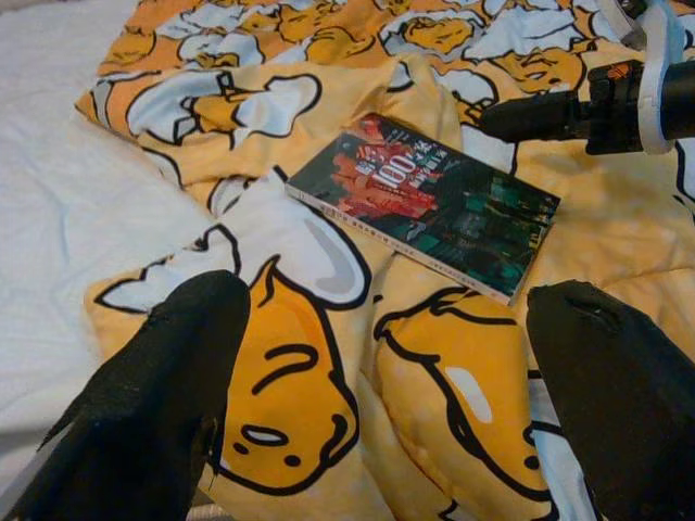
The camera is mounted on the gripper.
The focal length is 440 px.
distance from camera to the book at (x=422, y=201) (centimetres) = 37
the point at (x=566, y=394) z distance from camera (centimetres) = 9
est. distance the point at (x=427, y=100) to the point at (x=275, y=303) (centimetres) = 26
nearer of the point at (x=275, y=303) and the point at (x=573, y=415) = point at (x=573, y=415)
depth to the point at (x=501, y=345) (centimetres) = 27
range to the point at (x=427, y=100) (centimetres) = 44
